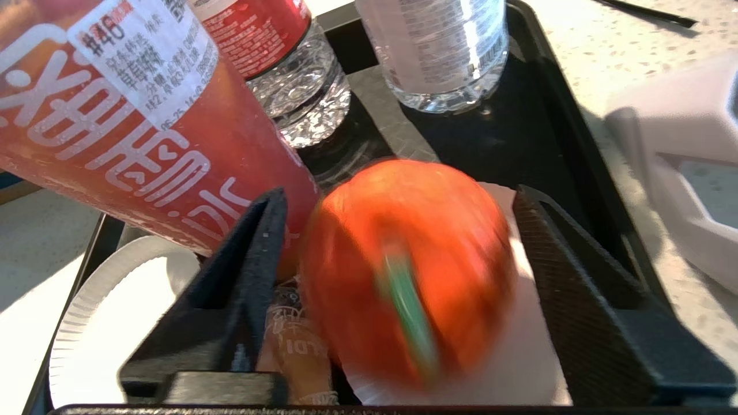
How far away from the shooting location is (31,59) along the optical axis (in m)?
0.08

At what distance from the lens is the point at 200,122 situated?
119mm

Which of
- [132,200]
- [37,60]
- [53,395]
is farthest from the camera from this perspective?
[53,395]

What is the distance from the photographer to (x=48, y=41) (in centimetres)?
8.4

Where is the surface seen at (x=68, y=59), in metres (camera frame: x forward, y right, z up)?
(0.087, -0.071, 0.035)

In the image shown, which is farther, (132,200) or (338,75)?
(338,75)

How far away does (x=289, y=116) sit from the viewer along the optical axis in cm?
22.0

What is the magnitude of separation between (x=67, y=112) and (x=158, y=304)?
0.532 ft

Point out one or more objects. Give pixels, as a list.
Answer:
- orange fruit [403, 259]

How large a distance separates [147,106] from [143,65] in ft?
0.04

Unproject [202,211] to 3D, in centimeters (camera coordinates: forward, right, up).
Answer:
(13.8, -6.2, -0.1)

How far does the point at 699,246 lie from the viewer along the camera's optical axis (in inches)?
5.67

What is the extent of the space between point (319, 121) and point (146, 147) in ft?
0.42

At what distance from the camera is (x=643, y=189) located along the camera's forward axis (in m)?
0.17

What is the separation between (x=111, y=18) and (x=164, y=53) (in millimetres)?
15

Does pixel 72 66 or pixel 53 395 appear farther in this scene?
pixel 53 395

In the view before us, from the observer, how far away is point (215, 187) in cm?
13.5

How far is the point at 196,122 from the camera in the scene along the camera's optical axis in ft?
0.39
